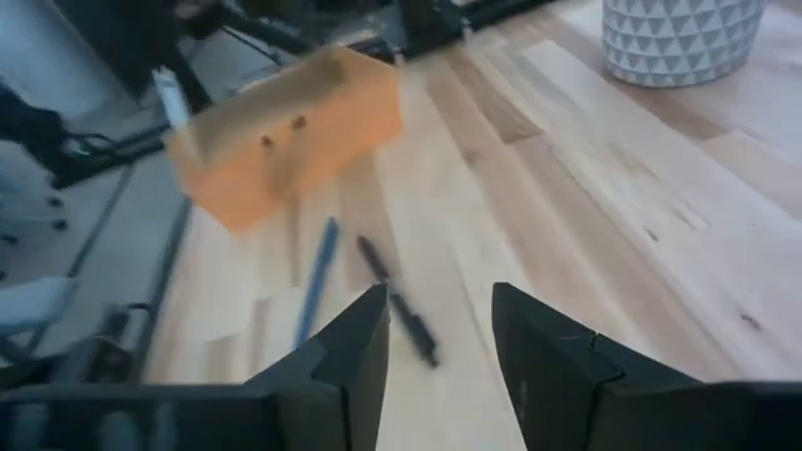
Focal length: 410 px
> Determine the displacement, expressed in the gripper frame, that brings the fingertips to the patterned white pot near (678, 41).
Right by 23.3 cm, up by 8.4 cm, forward by 29.6 cm.
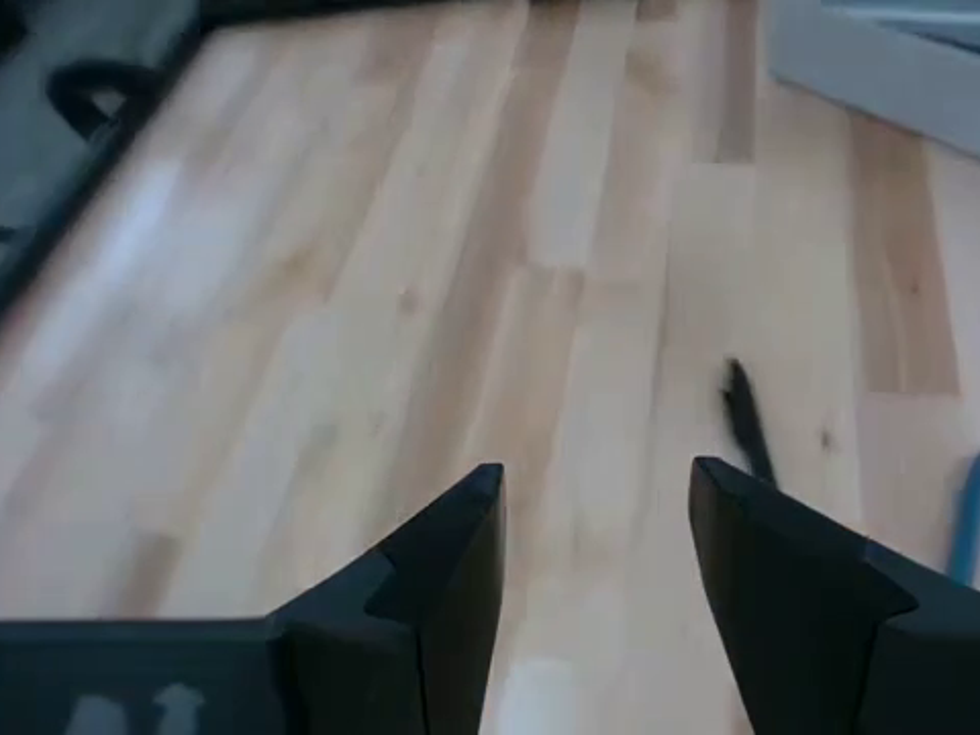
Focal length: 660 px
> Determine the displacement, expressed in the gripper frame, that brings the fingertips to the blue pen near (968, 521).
Right by 16.0 cm, down by 8.7 cm, forward by 12.5 cm.
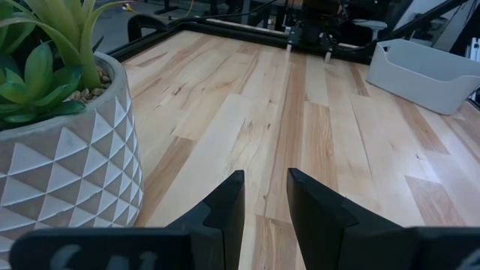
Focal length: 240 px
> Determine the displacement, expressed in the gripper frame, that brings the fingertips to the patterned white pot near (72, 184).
Left by 10.3 cm, down by 1.4 cm, forward by 1.8 cm.
